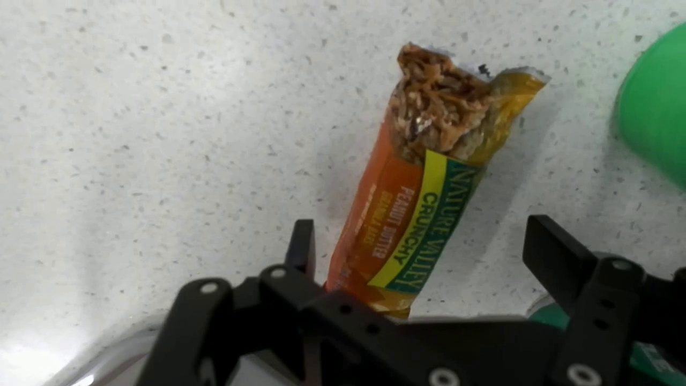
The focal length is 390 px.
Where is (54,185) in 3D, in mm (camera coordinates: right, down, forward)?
(-135, -1, 180)

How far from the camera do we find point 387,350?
0.249 ft

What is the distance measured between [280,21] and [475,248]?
132 mm

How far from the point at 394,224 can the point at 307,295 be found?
5.9cm

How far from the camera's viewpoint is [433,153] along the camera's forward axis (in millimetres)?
136

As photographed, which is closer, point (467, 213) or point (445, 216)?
point (445, 216)

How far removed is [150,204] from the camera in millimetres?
183

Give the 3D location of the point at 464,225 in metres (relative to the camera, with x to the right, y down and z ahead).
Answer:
(0.055, 0.017, 0.181)

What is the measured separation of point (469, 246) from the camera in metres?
0.187

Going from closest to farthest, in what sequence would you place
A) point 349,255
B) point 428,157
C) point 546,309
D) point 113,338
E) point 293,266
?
point 293,266 → point 428,157 → point 349,255 → point 546,309 → point 113,338

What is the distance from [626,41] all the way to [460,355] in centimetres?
13.1

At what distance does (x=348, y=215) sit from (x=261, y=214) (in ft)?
0.134

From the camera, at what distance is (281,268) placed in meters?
0.114

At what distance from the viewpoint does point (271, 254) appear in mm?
194

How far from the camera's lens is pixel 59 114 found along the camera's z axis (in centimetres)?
16.4

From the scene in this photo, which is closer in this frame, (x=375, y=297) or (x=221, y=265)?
(x=375, y=297)

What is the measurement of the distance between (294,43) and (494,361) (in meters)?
0.122

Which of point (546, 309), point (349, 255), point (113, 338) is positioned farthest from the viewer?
point (113, 338)

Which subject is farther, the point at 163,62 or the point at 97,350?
the point at 97,350

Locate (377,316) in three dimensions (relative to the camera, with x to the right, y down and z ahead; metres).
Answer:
(0.007, 0.028, 0.087)

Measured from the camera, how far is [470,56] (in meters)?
0.146

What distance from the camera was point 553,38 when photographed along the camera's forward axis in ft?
0.465

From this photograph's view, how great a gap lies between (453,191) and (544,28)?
0.218 ft
